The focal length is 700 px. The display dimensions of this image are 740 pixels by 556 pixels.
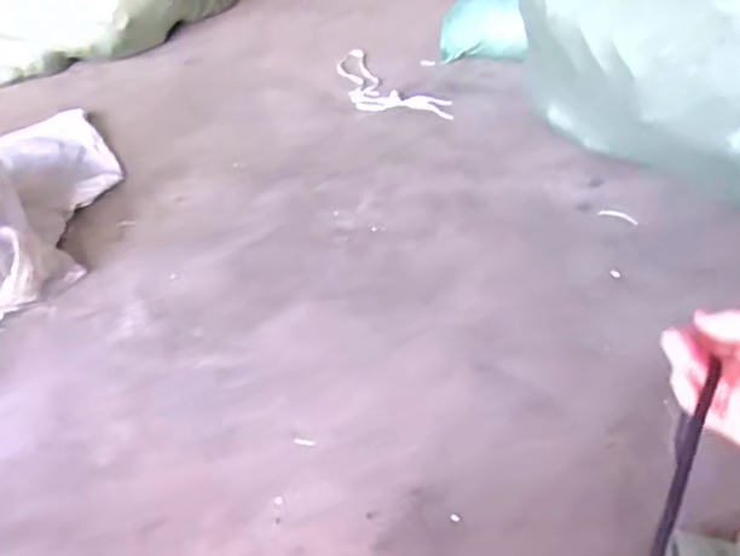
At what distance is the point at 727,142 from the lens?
1.077 meters

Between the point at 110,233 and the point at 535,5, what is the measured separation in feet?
2.874

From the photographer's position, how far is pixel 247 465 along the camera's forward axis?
915 millimetres

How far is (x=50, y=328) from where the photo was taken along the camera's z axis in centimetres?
117.6

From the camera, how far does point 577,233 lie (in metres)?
1.189

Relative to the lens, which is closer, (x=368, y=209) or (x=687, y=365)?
(x=687, y=365)

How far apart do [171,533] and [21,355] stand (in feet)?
1.516

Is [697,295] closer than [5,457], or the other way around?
[5,457]

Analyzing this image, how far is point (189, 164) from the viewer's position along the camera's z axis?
156.8 cm

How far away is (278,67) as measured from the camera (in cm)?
184.7

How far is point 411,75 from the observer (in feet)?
5.692

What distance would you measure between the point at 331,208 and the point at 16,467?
0.700 meters

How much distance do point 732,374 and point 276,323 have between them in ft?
2.390

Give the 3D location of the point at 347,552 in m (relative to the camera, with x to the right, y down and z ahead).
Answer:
(-0.026, 0.322, 0.825)

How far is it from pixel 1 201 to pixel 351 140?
2.291 feet

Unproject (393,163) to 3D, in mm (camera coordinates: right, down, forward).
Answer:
(48, -234, 1442)

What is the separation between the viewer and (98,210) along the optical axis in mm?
1425

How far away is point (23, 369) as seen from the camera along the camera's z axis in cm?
110.3

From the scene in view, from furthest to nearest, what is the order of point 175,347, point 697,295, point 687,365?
point 697,295 → point 175,347 → point 687,365

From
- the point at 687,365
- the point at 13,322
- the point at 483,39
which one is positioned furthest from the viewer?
the point at 483,39

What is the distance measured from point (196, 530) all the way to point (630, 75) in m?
0.921

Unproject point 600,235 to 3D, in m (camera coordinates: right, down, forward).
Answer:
(0.400, -0.074, 1.223)
